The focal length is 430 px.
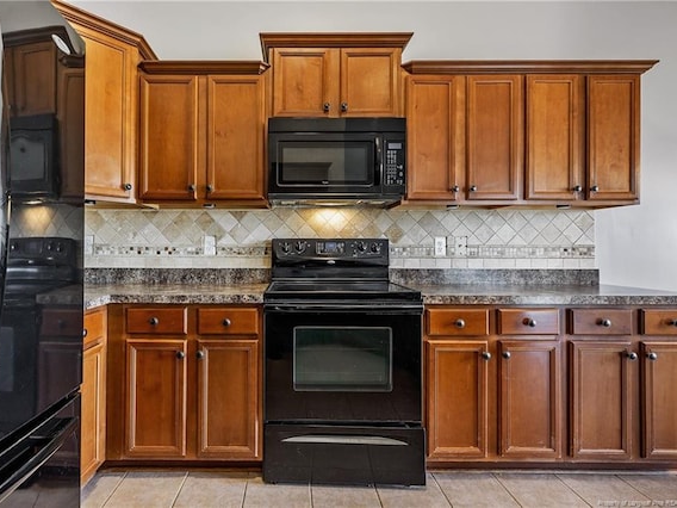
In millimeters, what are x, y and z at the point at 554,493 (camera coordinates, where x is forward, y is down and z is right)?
(2019, 1117, 1012)

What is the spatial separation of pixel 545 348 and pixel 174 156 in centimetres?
221

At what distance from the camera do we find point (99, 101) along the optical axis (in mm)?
2279

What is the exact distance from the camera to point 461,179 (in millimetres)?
2442

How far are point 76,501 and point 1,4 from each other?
150cm

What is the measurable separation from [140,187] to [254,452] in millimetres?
1545

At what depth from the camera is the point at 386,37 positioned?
2.38 meters

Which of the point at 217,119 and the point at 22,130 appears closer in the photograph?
the point at 22,130

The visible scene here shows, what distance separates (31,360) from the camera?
3.90 ft

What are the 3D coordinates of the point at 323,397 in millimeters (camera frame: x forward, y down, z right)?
(2111, 696, -72)

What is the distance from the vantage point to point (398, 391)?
2.10 meters

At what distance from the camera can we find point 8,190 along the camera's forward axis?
105cm

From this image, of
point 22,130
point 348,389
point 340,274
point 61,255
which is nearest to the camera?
point 22,130

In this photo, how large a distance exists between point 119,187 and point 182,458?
1.44 m

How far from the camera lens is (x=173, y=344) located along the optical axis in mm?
2137

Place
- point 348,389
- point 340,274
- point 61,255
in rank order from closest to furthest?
1. point 61,255
2. point 348,389
3. point 340,274

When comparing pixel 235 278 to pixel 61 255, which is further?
pixel 235 278

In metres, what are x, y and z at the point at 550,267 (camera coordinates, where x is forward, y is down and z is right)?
(2.77, 0.09, 1.36)

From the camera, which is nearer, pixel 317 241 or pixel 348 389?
pixel 348 389

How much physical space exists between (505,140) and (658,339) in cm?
127

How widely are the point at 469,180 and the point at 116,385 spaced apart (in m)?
2.12

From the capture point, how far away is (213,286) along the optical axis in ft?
8.46

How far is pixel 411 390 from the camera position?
6.89ft
